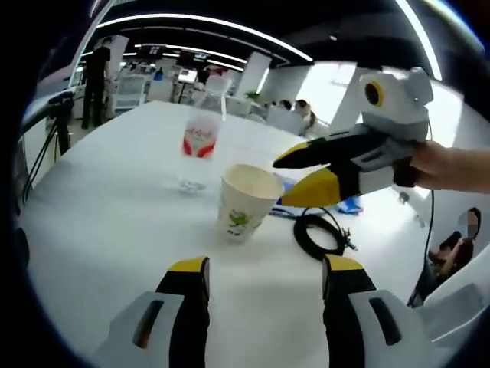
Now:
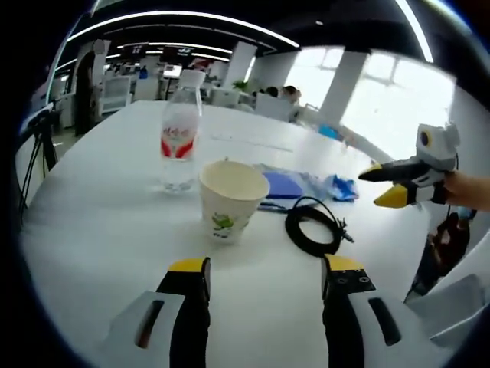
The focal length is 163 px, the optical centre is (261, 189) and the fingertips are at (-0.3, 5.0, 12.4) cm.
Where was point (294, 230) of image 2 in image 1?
[301, 235]
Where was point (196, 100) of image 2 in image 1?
[221, 104]
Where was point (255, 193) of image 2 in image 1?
[271, 194]
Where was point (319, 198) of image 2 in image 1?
[326, 208]
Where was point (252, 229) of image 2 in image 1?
[262, 231]
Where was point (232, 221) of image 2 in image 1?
[247, 218]
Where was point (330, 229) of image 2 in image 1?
[335, 237]
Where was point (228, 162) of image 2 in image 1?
[247, 165]
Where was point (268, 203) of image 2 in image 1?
[278, 209]
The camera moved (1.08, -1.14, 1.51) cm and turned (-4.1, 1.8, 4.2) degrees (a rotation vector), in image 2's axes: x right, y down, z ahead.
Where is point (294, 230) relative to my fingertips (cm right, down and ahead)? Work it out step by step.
Same point in image 1: (301, 235)
Lens distortion: small
With the camera's turn undone = (301, 235) rotated by (4.1, -1.8, -4.2) degrees = (298, 220)
Disparity in y = 220 − 230 = -10 px
Pixels from centre = 220 − 189 = 31 px
Depth = (focal length × move down − pixels from centre × move ahead) ÷ disparity = (163 × (-1.14) − 31 × 1.51) ÷ (-10) = (-185.82 − 46.81) ÷ (-10) = -232.63 ÷ (-10) = 23.3 cm
Right of the camera ≈ 4.9 cm
Down from the camera ≈ 6.0 cm
Offset = (right, down, depth) − fingertips = (4.9, 6.0, 23.3) − (-0.3, 5.0, 12.4) = (5.2, 1.0, 10.9) cm
Between the fingers? no
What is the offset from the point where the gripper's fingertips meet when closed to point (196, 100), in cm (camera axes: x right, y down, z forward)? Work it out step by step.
Same point in image 1: (221, 104)
Lens distortion: too large to triangulate
Depth by eye ≈ 16.7 cm
Right of the camera ≈ -8.0 cm
Down from the camera ≈ -11.0 cm
Offset = (right, down, depth) − fingertips = (-8.0, -11.0, 16.7) − (-0.3, 5.0, 12.4) = (-7.7, -16.0, 4.3) cm
Between the fingers? no
